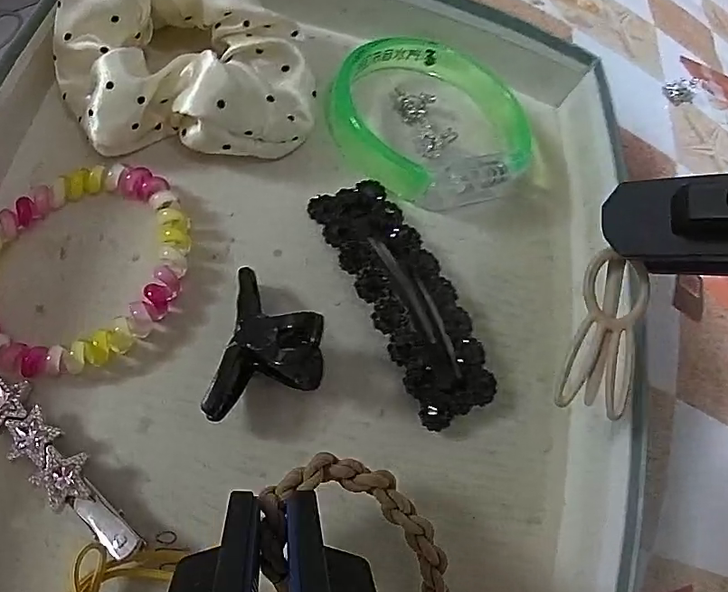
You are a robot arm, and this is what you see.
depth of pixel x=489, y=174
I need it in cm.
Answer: Approx. 18.6 cm
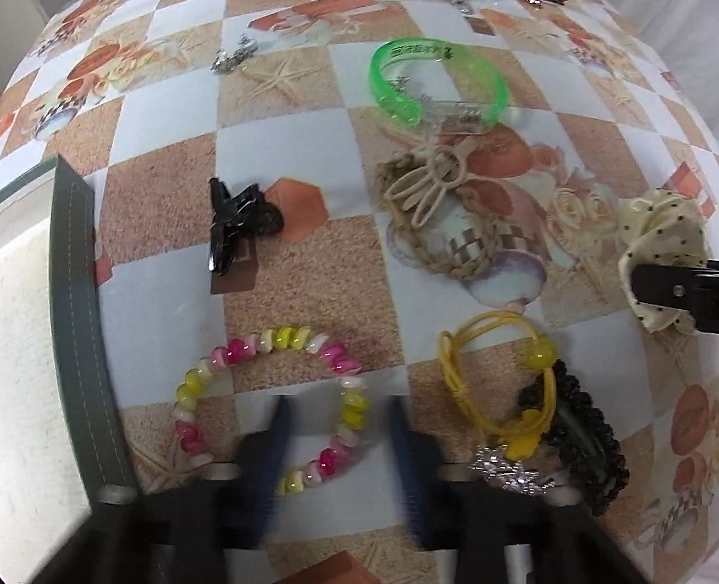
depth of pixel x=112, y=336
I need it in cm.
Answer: Approx. 12.5 cm
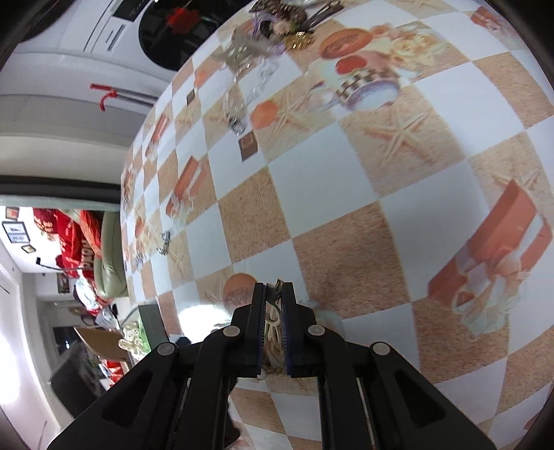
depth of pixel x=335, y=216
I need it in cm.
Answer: Approx. 13.2 cm
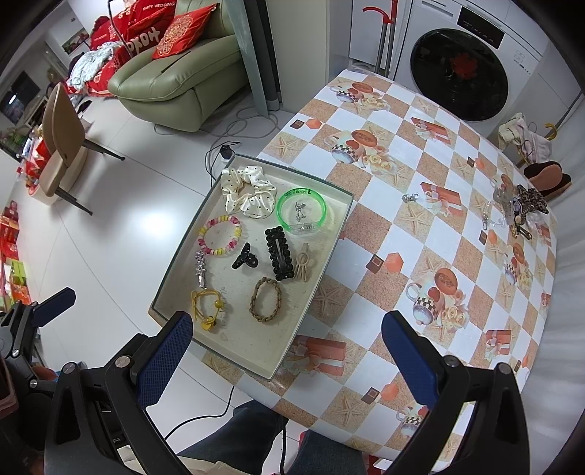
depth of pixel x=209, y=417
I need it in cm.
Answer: Approx. 76.9 cm
